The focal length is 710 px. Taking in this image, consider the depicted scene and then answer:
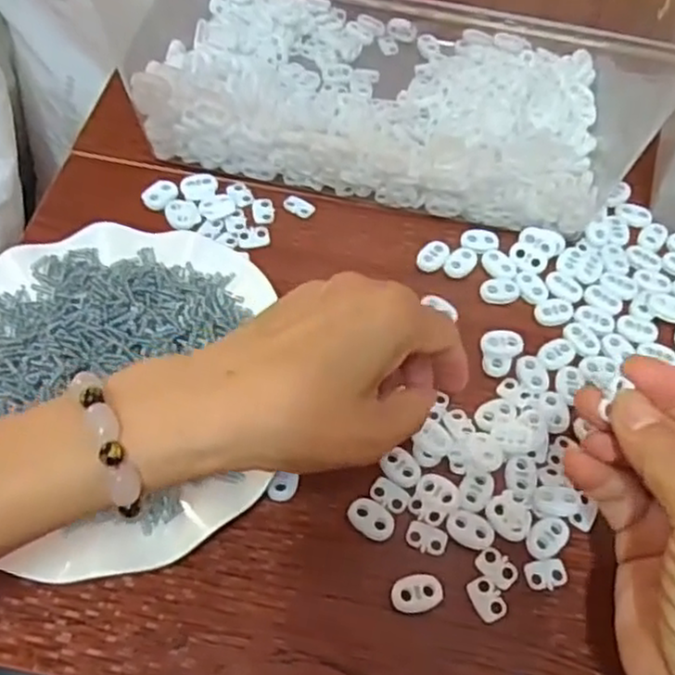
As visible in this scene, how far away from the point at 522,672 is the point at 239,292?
0.226m

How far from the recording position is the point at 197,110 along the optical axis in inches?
16.00

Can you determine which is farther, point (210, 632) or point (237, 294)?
point (237, 294)

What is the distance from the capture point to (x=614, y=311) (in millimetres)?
402

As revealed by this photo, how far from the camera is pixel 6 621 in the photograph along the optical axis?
306mm

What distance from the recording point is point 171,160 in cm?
44.1

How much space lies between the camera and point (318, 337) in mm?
264

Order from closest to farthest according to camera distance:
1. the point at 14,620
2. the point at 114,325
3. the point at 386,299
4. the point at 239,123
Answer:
the point at 386,299, the point at 14,620, the point at 114,325, the point at 239,123

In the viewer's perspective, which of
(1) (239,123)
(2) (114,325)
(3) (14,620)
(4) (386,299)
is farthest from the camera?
(1) (239,123)

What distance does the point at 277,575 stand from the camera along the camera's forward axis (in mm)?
325

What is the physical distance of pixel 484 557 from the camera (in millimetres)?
328

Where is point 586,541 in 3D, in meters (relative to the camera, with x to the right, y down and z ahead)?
(0.118, 0.096, 0.334)

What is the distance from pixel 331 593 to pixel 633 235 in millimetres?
279

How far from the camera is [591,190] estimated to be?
41.6 cm

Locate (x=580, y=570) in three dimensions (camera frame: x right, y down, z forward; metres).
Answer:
(0.113, 0.108, 0.329)

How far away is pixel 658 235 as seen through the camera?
43.3cm

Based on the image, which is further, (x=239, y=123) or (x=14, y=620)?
(x=239, y=123)

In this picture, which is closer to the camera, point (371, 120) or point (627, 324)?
point (627, 324)

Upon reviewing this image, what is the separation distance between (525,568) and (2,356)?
0.890 feet

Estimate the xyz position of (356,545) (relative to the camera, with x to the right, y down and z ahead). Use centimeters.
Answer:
(0.9, 9.6, 32.7)

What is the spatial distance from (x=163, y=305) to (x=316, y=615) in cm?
17.1

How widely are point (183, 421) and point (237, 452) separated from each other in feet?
0.072

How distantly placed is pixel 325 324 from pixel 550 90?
0.294 m
